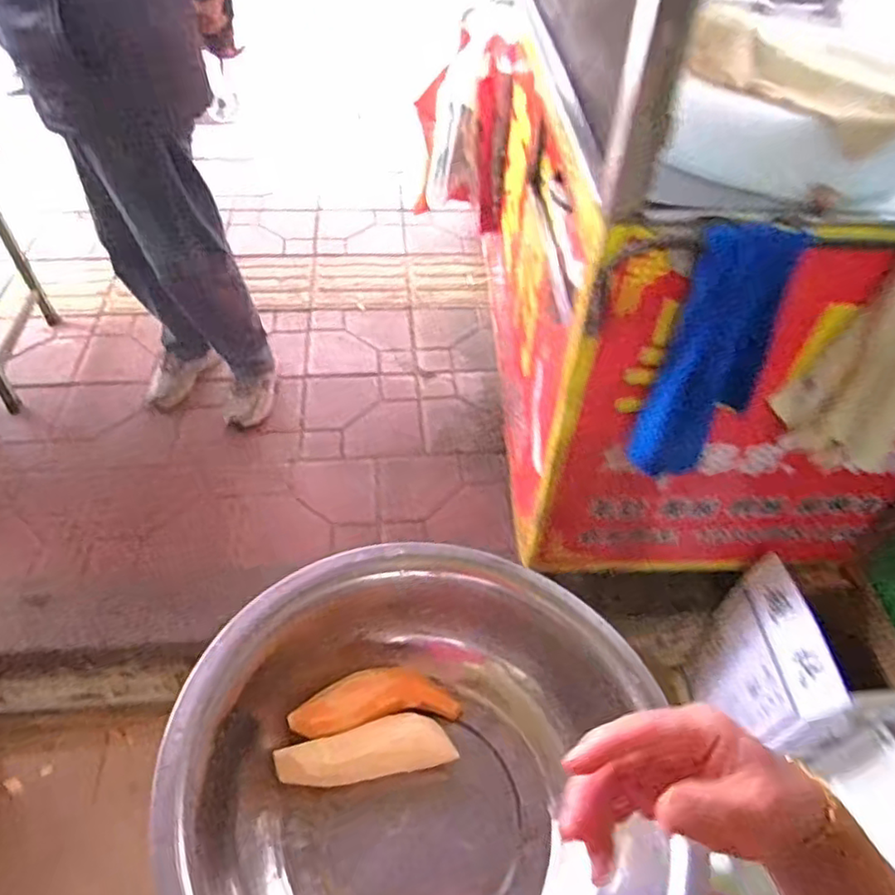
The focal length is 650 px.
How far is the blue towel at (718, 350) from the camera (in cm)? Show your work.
Edge pixels: (761, 223), (666, 477)
Physical size ≈ 34.5 cm
Apparent size = √((761 − 666)² + (477 − 223)²) = 271 px
Depth = focal length × physical size / apparent size = 650 × 34.5 / 271 = 82.7 cm
